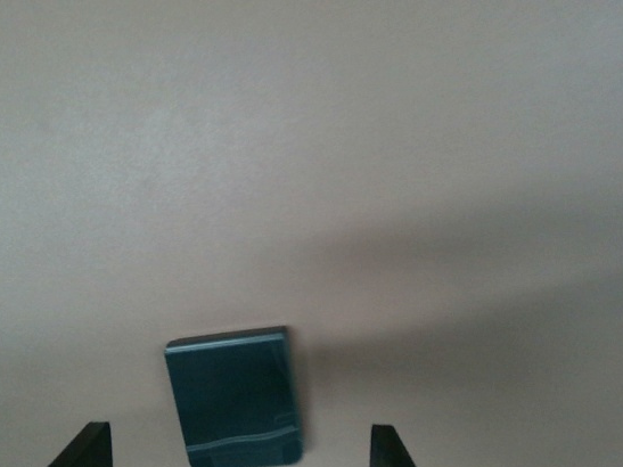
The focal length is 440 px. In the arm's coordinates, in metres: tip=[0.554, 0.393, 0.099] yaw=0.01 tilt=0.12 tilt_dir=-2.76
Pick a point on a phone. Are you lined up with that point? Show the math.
Phone: pixel (236, 399)
Where the gripper would land: (271, 355)
Offset right in the picture ≈ -0.021 m
Offset up in the picture ≈ -0.028 m
Picture right, in the arm's axes = (cos(yaw), sin(yaw)) = (cos(0.01), sin(0.01)) = (1.000, 0.010)
Picture up, in the arm's axes = (-sin(yaw), cos(yaw)) = (-0.010, 1.000)
Move = offset right · picture right + offset up · picture up = -0.021 · (1.000, 0.010) + (-0.028) · (-0.010, 1.000) = (-0.021, -0.028) m
New position = tip + move = (0.554, 0.393) + (-0.021, -0.028) = (0.533, 0.365) m
Distance to move = √((-0.021)² + (-0.028)²) = 0.035 m
Lined up (within 0.02 m)? 0.035 ≥ 0.02, so no
